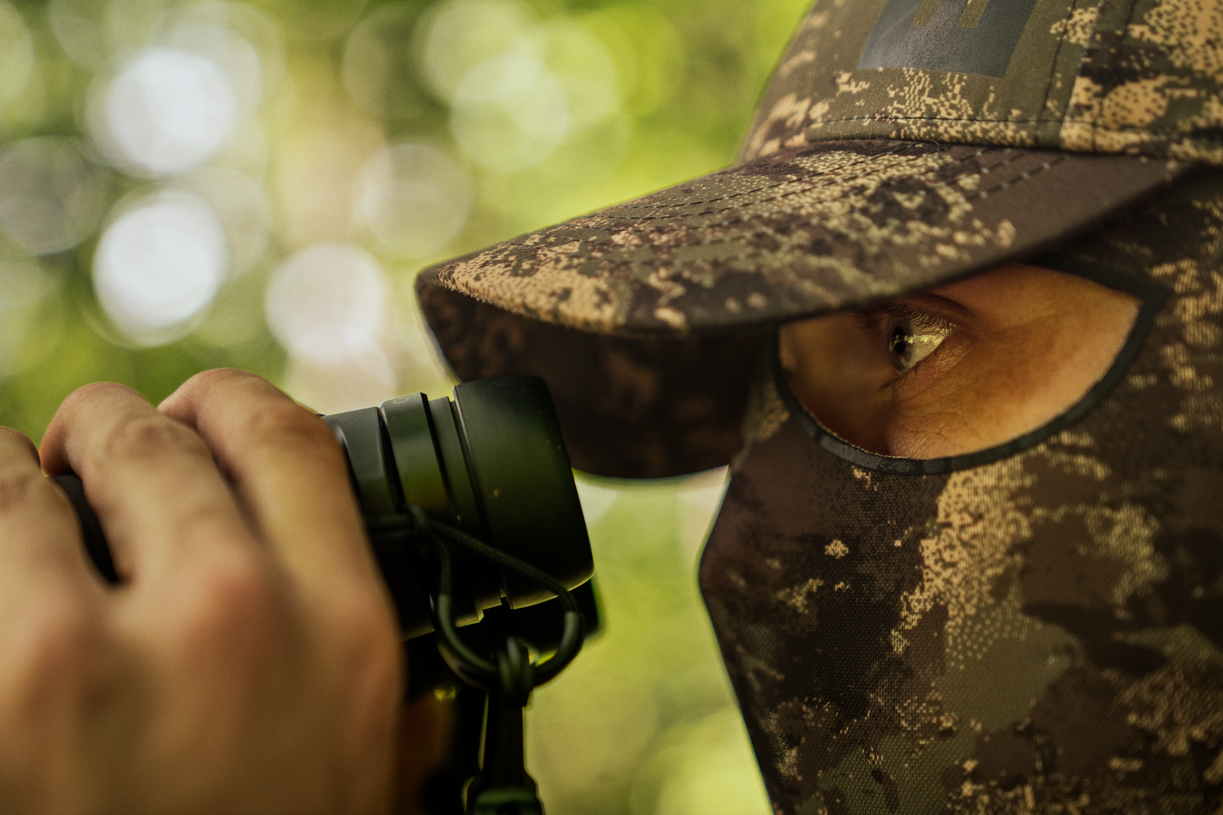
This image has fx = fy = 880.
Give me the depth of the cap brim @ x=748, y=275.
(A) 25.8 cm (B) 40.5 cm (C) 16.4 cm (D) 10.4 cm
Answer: C
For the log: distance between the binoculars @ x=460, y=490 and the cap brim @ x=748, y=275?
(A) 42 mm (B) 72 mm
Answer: B
